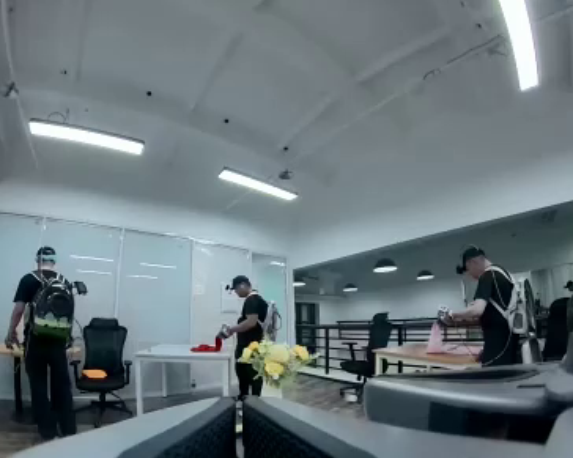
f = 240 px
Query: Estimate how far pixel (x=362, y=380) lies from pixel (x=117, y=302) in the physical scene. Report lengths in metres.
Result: around 3.48 m
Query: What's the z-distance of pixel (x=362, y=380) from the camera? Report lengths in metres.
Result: around 2.85 m
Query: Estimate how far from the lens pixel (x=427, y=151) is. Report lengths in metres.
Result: around 3.34 m
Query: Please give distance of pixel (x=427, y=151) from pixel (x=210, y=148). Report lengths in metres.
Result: around 3.10 m
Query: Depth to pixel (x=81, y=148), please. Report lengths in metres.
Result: around 2.54 m
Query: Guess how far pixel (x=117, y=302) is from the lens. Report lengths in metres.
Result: around 2.41 m
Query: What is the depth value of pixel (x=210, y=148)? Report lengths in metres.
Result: around 3.44 m
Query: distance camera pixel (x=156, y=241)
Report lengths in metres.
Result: around 3.08 m
